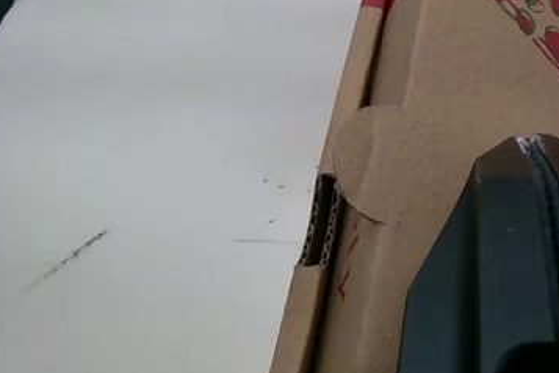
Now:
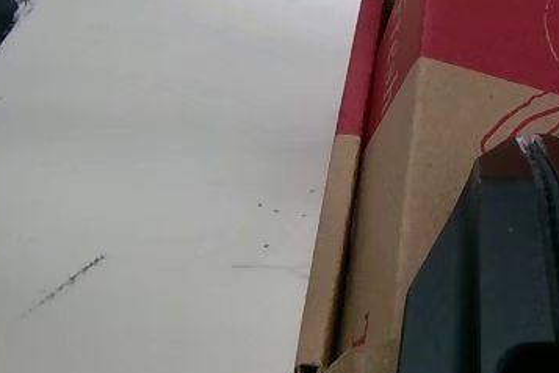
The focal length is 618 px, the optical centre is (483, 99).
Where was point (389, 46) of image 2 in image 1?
out of view
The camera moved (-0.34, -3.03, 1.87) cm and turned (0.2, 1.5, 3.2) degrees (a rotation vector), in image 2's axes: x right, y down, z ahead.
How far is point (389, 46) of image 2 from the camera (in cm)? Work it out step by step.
Match in image 1: out of view, so can't triangulate
Estimated depth ≈ 13.6 cm
